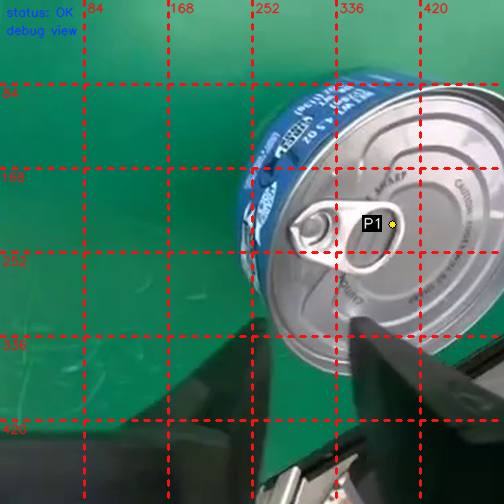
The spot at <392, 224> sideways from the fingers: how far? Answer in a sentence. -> The lateral move that lines the hand up with the spot at <392, 224> is 2.0 centimeters to the right.
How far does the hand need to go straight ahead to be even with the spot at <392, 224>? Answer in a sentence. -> The remaining forward travel before the fingers are even with the spot at <392, 224> is 1.3 centimeters.
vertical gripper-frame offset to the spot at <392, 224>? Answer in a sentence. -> On the wrist cam picture, the spot at <392, 224> is away from where the fingers aim, vertically, by 2.4 centimeters up.
